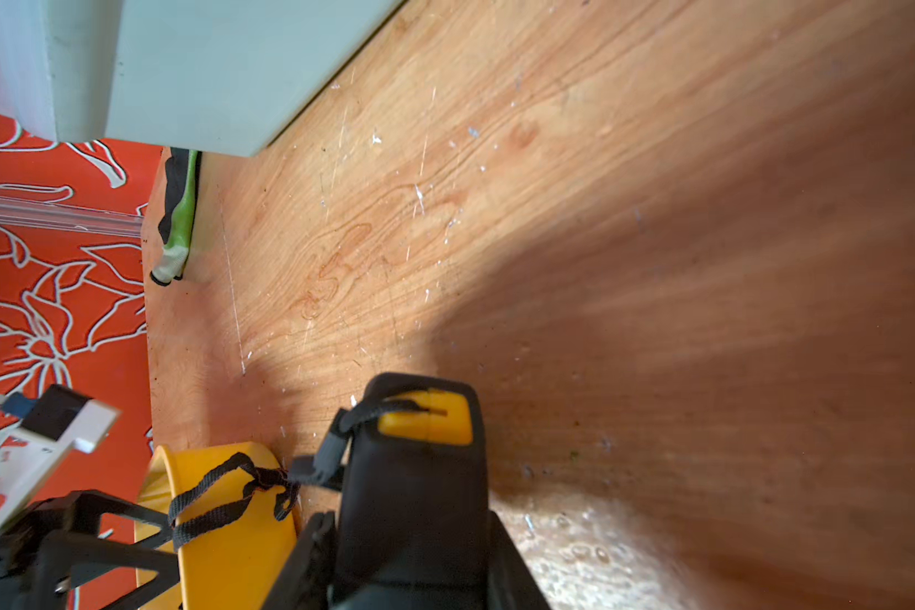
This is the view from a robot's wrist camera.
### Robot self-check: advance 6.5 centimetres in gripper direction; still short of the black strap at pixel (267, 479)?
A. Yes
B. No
A.

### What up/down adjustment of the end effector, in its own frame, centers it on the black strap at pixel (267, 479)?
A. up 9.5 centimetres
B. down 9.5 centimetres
B.

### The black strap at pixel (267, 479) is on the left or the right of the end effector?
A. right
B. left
B.

